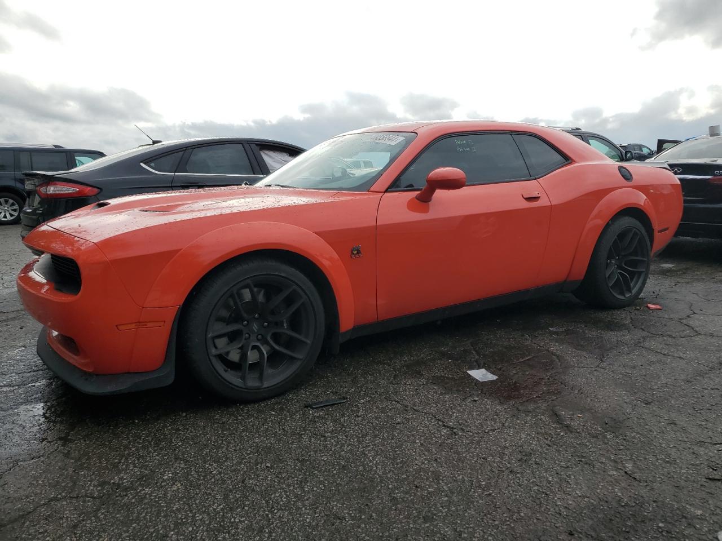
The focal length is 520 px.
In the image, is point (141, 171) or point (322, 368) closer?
point (322, 368)

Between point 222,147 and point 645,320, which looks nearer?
point 645,320

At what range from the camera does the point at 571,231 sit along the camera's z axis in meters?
3.54

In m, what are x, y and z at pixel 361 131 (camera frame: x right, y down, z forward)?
(0.00, -0.98, 3.64)

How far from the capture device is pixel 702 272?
17.4ft

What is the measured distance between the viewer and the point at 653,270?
5551mm

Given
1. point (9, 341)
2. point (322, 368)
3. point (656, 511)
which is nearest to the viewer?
point (656, 511)

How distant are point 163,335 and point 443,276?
156cm

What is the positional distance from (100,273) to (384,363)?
1.58 metres

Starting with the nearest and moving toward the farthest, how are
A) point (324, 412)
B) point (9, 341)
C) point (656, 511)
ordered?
1. point (656, 511)
2. point (324, 412)
3. point (9, 341)

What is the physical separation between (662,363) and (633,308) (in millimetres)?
1208

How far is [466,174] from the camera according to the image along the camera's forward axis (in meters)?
3.24

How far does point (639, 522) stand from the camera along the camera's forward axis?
1656mm

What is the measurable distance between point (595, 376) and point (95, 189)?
4272mm

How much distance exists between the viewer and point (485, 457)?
6.64 feet

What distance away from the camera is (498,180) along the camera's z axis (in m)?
3.33

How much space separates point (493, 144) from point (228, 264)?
6.57 feet

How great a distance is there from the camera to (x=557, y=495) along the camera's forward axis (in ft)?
5.89

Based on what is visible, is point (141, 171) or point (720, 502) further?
point (141, 171)

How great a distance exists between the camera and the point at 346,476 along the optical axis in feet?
6.30

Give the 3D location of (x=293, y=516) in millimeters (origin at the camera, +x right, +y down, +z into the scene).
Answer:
(-226, 818, 1713)

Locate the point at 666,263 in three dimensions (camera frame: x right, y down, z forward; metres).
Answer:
(3.49, -0.08, 5.89)

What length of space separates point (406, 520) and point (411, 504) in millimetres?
85
